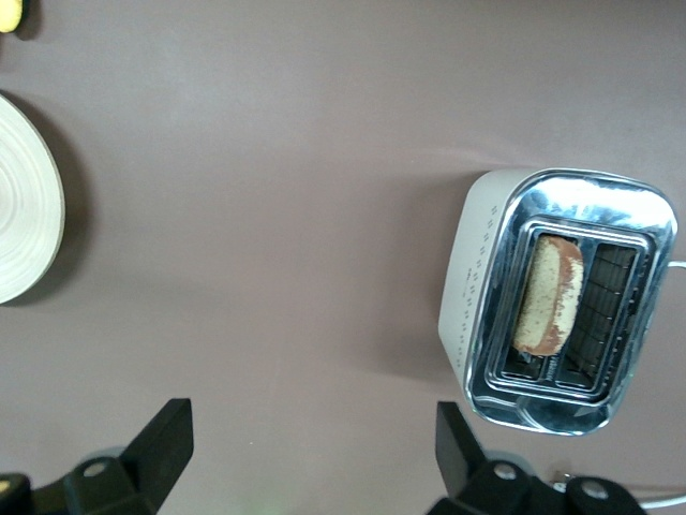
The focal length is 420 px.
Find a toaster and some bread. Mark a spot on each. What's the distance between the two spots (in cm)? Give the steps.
Toaster: pixel (617, 219), depth ≈ 35.6 cm
Bread: pixel (547, 319), depth ≈ 36.8 cm
Difference in the image plane ≈ 10.4 cm
Depth difference = 36.8 − 35.6 = 1.2 cm
Distance = √(difference in the image plane² + depth difference²) = √(10.4² + 1.2²) = 10.5 cm
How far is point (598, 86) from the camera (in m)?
0.497
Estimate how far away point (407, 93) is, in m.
0.511
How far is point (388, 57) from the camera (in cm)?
50.3
